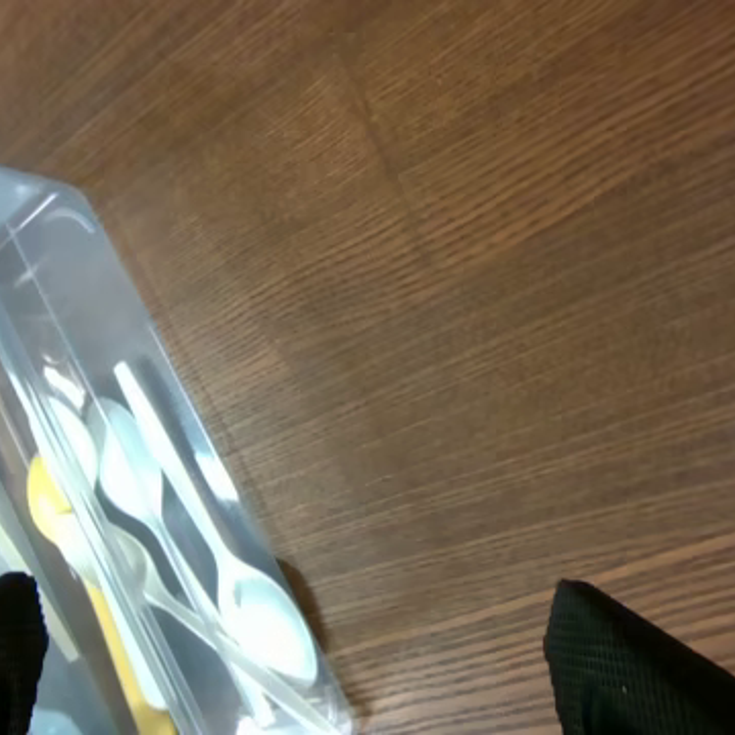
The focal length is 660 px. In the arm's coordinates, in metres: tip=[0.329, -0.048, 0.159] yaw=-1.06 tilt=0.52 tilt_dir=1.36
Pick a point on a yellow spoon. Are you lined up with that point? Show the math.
Yellow spoon: pixel (47, 503)
Going straight down, the gripper lands at: (473, 420)
Error right in the picture ≈ -0.208 m
Error up in the picture ≈ -0.059 m
Picture right, in the arm's axes = (cos(yaw), sin(yaw)) = (cos(-1.06), sin(-1.06)) = (0.489, -0.872)
Picture up, in the arm's axes = (-sin(yaw), cos(yaw)) = (0.872, 0.489)
Move = error right · picture right + error up · picture up = -0.208 · (0.489, -0.872) + (-0.059) · (0.872, 0.489) = (-0.153, 0.153) m
Goal = tip + move = (0.329, -0.048) + (-0.153, 0.153) = (0.176, 0.105) m
Length of the move = √((-0.153)² + 0.153²) = 0.216 m
Lined up (within 0.02 m)? 0.216 ≥ 0.02, so no
